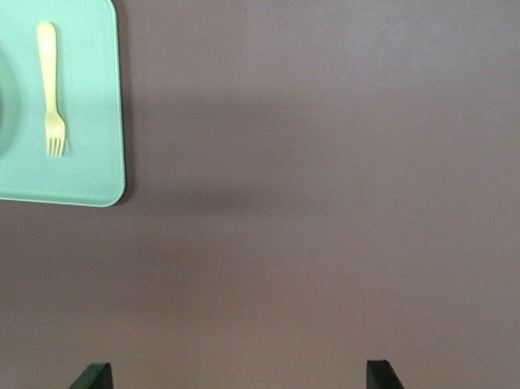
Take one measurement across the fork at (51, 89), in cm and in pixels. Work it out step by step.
True size ≈ 16.1 cm
Edge pixels: (46, 21), (57, 156)
Size in pixels = √((57 - 46)² + (156 - 21)²) = 135 px
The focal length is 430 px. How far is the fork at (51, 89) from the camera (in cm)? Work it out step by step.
Depth = focal length · true size / size in pixels = 430 · 16.1 / 135 = 51.3 cm
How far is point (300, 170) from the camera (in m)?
0.533
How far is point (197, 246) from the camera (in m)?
0.579
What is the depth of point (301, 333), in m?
0.608
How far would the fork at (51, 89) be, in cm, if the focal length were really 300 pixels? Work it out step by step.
Depth = focal length · true size / size in pixels = 300 · 16.1 / 135 = 35.8 cm
